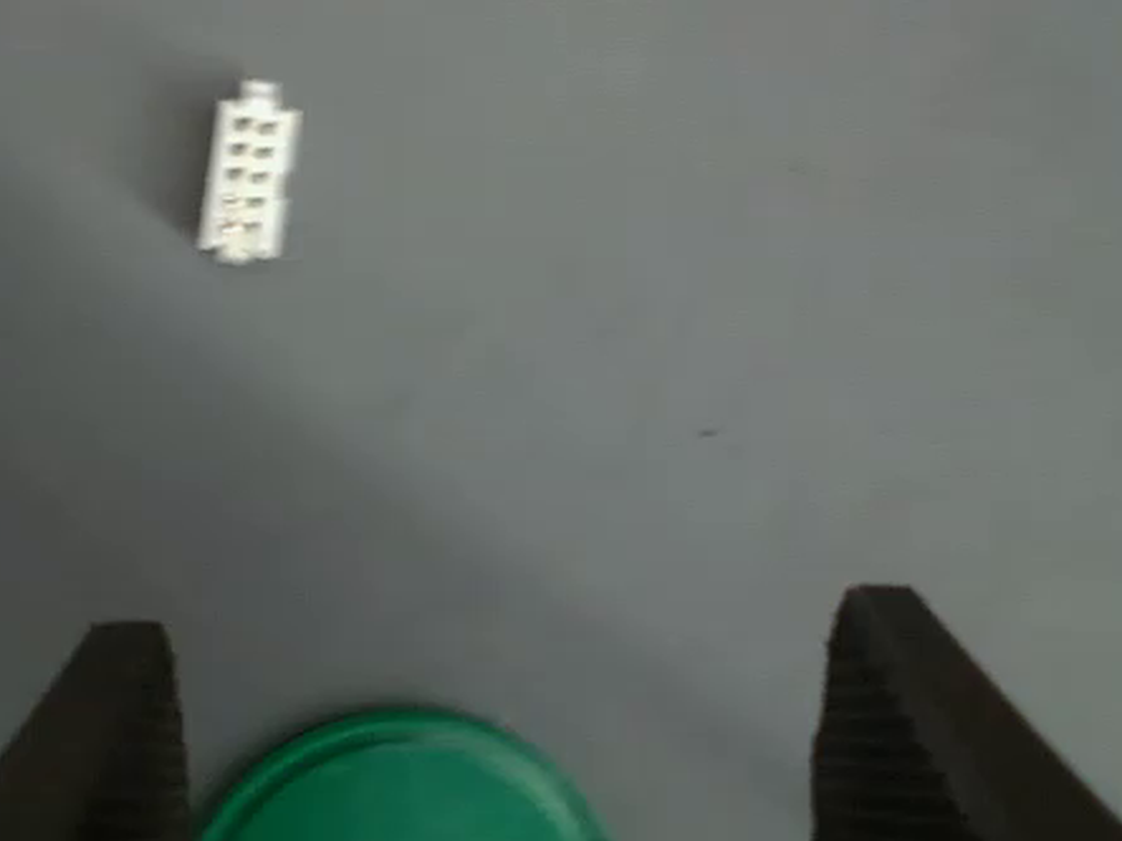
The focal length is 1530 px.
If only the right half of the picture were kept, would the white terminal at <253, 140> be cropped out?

Yes.

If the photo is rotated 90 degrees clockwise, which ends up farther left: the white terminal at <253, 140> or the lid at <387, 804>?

The lid.

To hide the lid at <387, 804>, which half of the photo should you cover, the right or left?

Left.

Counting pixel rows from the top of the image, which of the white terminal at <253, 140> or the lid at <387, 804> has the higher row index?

The lid.

